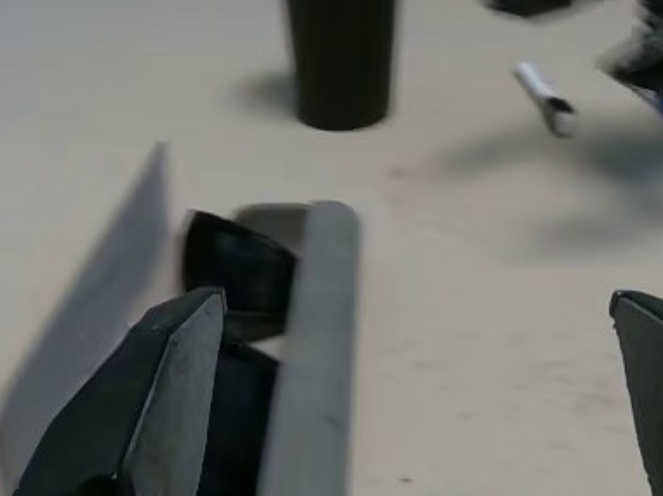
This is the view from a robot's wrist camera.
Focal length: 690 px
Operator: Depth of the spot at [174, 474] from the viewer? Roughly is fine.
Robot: 9cm
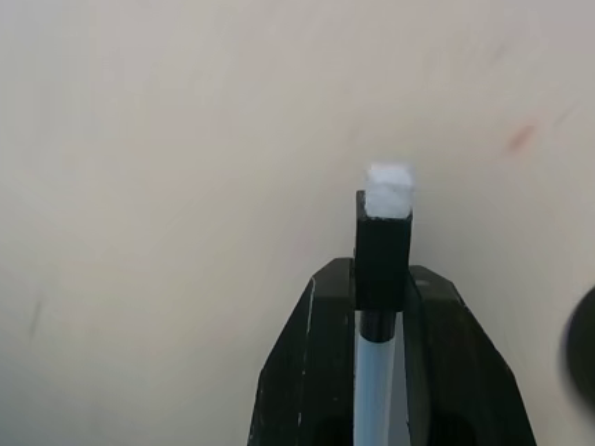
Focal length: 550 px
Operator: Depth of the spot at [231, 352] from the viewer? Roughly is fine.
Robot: 17cm
